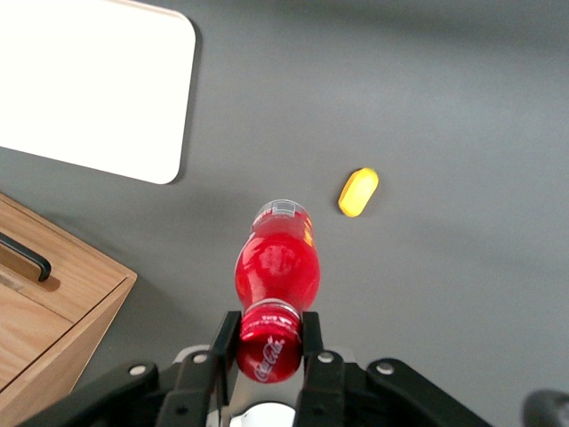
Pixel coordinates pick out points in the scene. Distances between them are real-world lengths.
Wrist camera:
What's the as-the-crow-flies distance from the point at (348, 43) to the point at (311, 108)? A rough figure will do.
Answer: ~108 millimetres.
Out of the point at (220, 238) and the point at (348, 43), which is closer in?
Answer: The point at (348, 43).
Compare the depth of the point at (297, 229) and the point at (305, 124); which is closer to the camera?
Answer: The point at (297, 229).
